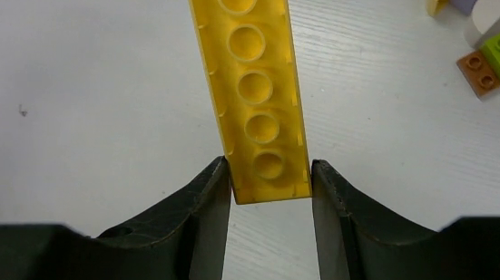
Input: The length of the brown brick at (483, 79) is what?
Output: 30 millimeters, roughly.
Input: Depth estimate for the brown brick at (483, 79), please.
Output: The camera is 257 millimeters from the brown brick at (483, 79).
